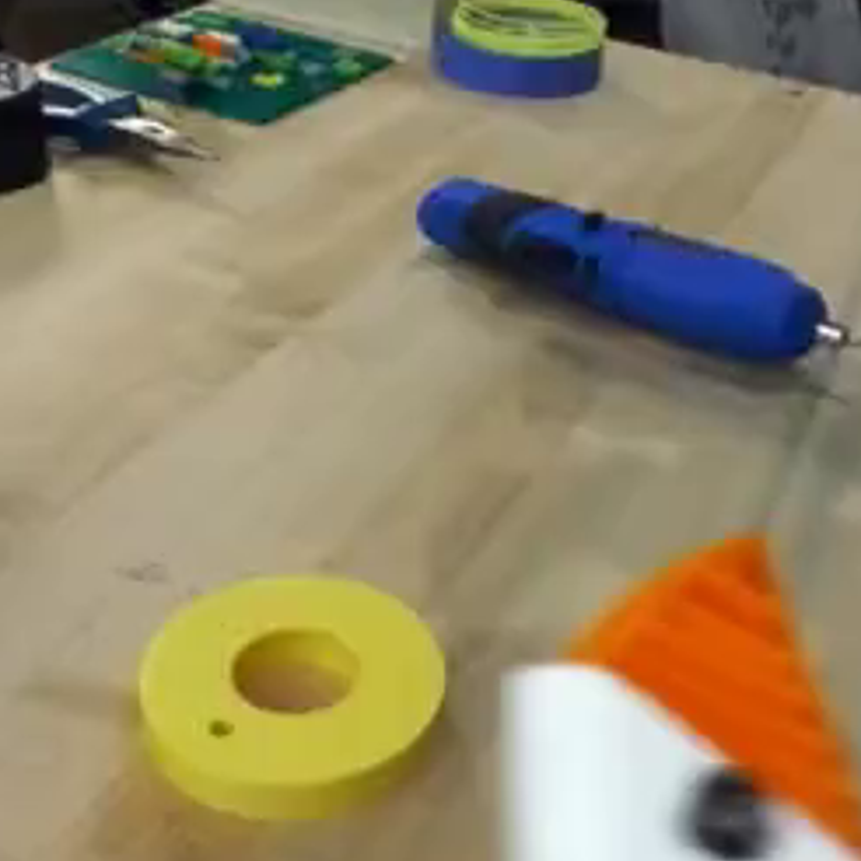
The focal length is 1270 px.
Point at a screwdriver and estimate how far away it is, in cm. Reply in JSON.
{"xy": [628, 267], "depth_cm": 58.1}
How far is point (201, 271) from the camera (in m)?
0.61
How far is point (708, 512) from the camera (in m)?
0.49
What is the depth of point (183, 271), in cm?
60.7
